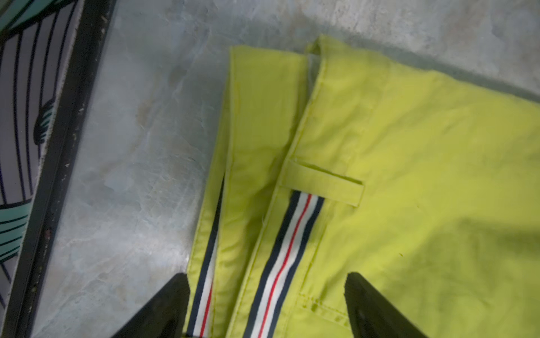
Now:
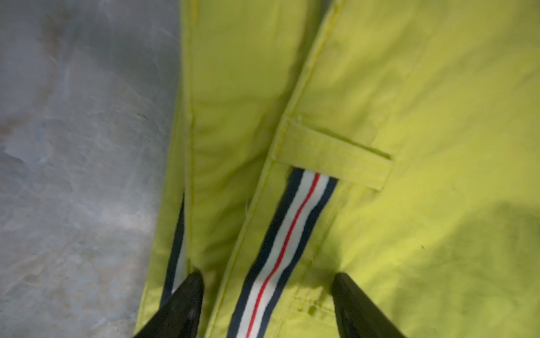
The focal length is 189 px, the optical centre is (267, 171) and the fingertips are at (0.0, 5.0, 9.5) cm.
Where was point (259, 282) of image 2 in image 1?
[271, 277]
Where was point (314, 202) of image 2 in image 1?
[309, 215]
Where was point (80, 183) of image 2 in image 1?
[146, 204]
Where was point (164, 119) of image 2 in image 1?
[205, 160]
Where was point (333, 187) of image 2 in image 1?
[321, 203]
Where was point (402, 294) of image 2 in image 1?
[387, 294]
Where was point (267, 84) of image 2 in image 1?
[276, 140]
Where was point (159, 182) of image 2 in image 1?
[199, 203]
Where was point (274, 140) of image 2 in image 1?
[280, 173]
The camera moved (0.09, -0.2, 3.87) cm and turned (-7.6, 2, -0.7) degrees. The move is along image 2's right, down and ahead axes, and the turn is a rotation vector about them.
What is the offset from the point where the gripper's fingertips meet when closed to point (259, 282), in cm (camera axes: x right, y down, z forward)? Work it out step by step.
Match in image 1: (271, 277)
Lens distortion: small
Corrected for the turn = (271, 277) rotated by (7.6, -2, 0.7) degrees = (263, 246)
Parallax in y = 246 - 282 = -36 px
Pixels from centre = 246 - 171 = 75 px
Depth = (focal length * move down - pixels from centre * move ahead) / parallax = (189 * (-0.2) - 75 * 3.87) / (-36) = (-37.8 - 290.25) / (-36) = -328.05 / (-36) = 9.1 cm
Right of the camera: about -0.4 cm
Down from the camera: about 5.0 cm
Offset = (right, down, depth) - fingertips = (-0.4, 5.0, 9.1) - (0.0, 5.0, 9.5) = (-0.4, 0.0, -0.4) cm
Between the fingers? yes
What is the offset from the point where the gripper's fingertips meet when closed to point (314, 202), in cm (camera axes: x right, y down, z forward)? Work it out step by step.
Match in image 1: (309, 215)
Lens distortion: small
Corrected for the turn = (309, 215) rotated by (7.6, -2, 0.7) degrees = (301, 189)
Parallax in x = 301 - 314 = -13 px
Pixels from centre = 301 - 267 = 34 px
Depth = (focal length * move right - pixels from centre * move ahead) / parallax = (189 * 0.09 - 34 * 3.87) / (-13) = (17.01 - 131.58) / (-13) = -114.57 / (-13) = 8.8 cm
Right of the camera = (x - centre x) * depth / focal length = (314 - 267) * 8.8 / 189 = 2.2 cm
Down from the camera = (y - centre y) * depth / focal length = (202 - 171) * 8.8 / 189 = 1.4 cm
Offset = (right, down, depth) - fingertips = (2.2, 1.4, 8.8) - (0.0, 5.0, 9.5) = (2.2, -3.6, -0.7) cm
Between the fingers? no
